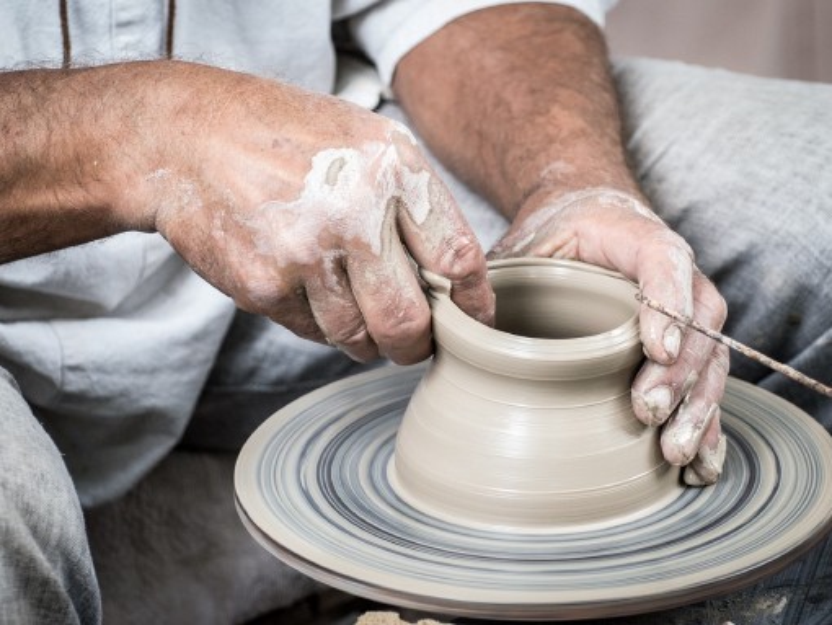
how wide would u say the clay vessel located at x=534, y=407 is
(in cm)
11.3cm

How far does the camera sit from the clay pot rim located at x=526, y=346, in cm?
80.5cm

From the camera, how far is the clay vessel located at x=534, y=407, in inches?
32.1in

